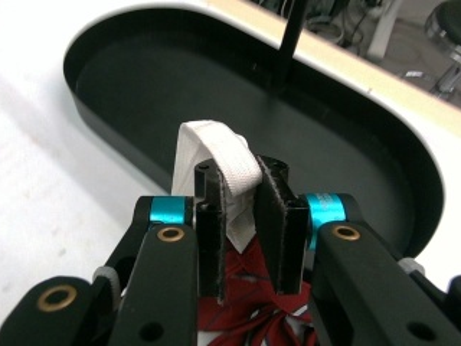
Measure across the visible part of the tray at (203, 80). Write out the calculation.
Physical span ≈ 29.3 cm
Edges: (71, 46), (439, 222)
Apparent span = √((439 - 71)² + (222 - 46)²) = 408 px
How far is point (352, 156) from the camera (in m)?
0.241
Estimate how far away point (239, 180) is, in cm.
9.2
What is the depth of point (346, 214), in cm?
7.7
